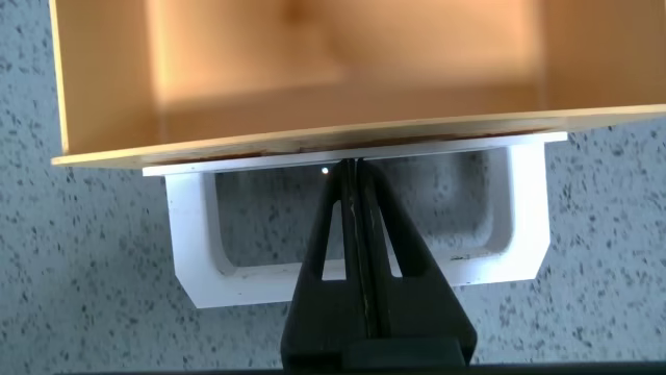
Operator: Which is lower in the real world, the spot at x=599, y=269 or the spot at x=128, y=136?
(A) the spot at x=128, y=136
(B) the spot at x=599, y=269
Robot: B
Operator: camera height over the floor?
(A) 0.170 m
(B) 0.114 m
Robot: A
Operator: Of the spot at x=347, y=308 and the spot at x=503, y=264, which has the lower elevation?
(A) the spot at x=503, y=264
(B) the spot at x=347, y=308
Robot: A
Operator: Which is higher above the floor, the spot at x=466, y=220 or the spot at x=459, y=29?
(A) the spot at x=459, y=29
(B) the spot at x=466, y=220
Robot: A
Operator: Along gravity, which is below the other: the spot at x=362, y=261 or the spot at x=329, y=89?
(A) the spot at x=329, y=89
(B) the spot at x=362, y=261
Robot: A
